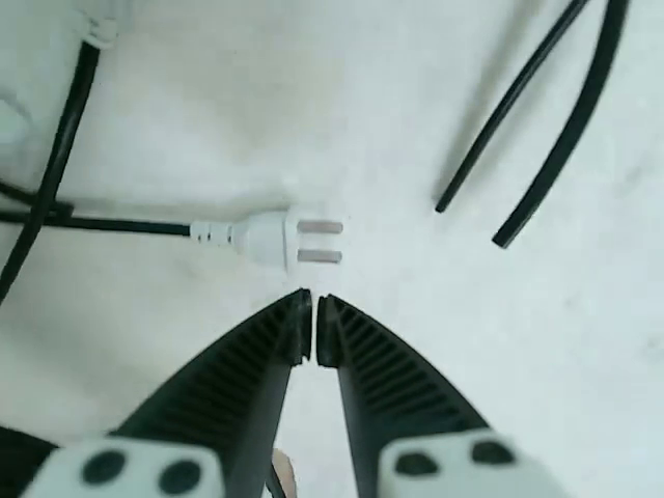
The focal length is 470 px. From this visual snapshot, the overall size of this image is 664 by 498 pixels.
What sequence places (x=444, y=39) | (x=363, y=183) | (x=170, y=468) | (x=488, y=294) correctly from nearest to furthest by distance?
(x=170, y=468) < (x=444, y=39) < (x=363, y=183) < (x=488, y=294)

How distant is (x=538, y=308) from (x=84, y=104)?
6.93 inches

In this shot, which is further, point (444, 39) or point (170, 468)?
point (444, 39)

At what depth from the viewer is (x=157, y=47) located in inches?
5.46

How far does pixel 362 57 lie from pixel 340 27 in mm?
10

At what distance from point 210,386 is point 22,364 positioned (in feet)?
0.612

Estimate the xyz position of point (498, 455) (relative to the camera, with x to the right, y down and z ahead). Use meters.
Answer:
(0.026, 0.034, 0.078)

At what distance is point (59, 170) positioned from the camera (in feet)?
0.526

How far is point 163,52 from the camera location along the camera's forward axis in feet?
0.457

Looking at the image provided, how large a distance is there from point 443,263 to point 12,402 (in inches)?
9.20

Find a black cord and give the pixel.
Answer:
(272, 236)

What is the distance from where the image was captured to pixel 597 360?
195mm

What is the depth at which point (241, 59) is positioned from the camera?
0.139m

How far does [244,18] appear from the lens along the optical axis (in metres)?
0.132

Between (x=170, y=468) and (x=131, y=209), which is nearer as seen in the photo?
(x=170, y=468)

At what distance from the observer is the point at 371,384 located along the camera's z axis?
0.099 meters

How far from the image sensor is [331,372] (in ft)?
0.694

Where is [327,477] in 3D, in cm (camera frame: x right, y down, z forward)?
(-0.8, 12.5, 25.8)
